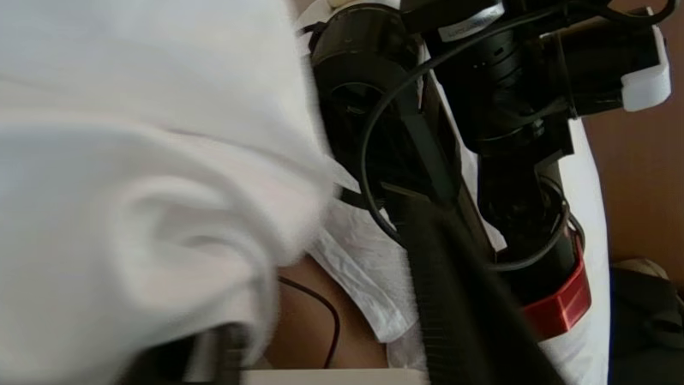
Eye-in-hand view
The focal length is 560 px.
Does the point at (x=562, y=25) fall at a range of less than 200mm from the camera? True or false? False
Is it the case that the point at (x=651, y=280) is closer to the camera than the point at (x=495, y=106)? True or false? False
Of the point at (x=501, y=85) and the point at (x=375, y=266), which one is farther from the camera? The point at (x=375, y=266)
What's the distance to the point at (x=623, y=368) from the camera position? 1423mm
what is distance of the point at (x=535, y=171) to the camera 473mm
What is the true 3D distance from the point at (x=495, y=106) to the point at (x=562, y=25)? 68mm
